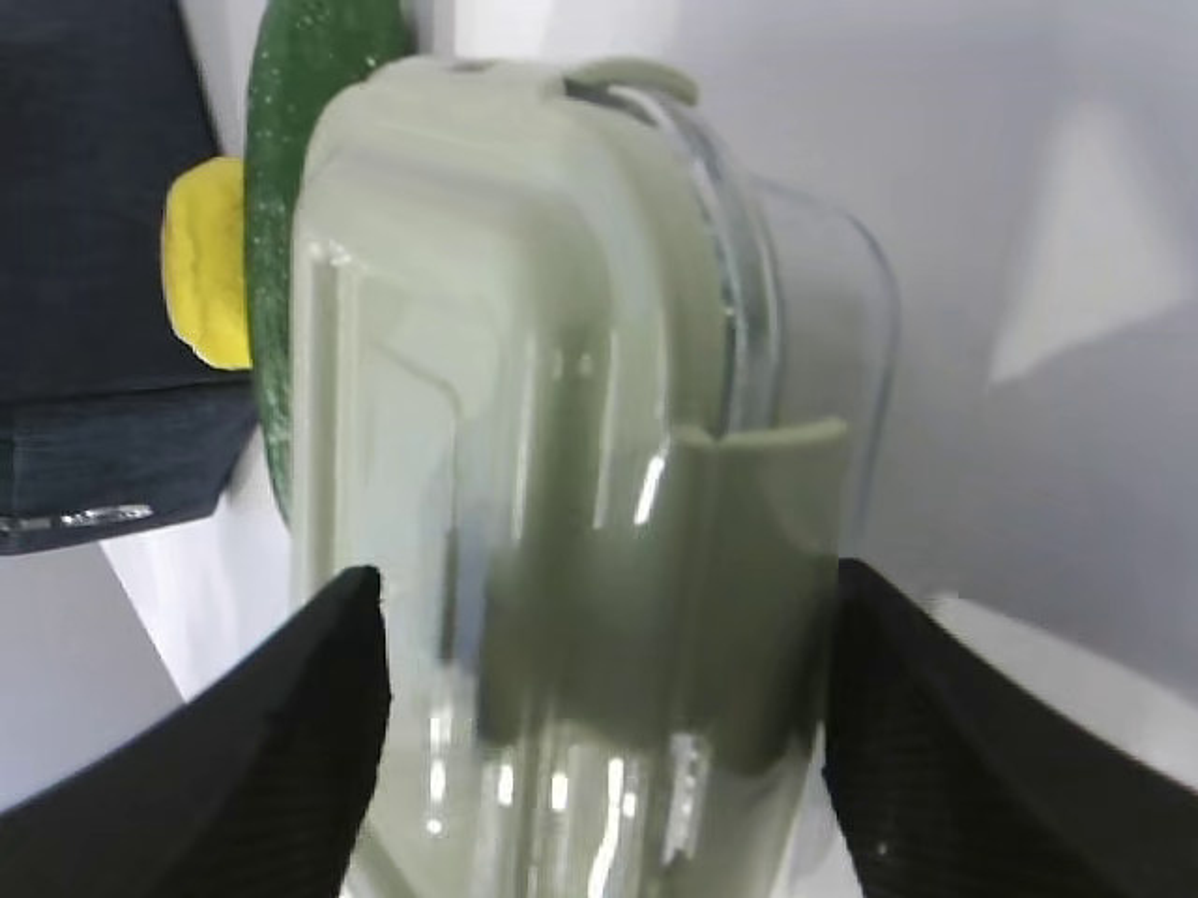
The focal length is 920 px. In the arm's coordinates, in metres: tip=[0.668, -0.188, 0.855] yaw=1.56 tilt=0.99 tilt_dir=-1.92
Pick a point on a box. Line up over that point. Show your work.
Box: pixel (562, 485)
Going straight down, the gripper lands at: (594, 607)
Gap right in the picture ~ 0.012 m (as if seen from straight overhead; perspective puts the point's pixel left of the landing spot)
Gap up in the picture ~ 0.020 m
Picture right, in the arm's axes = (cos(yaw), sin(yaw)) = (cos(1.56), sin(1.56)) = (0.011, 1.000)
Picture up, in the arm's axes = (-sin(yaw), cos(yaw)) = (-1.000, 0.011)
Move = gap right * picture right + gap up * picture up = 0.012 * (0.011, 1.000) + 0.020 * (-1.000, 0.011) = (-0.020, 0.012) m
Target = tip + move = (0.668, -0.188) + (-0.020, 0.012) = (0.648, -0.176) m
Distance to move = sqrt((-0.020)**2 + 0.012**2) = 0.023 m
Lined up before the move (within 0.02 m)? 0.023 >= 0.02, so no
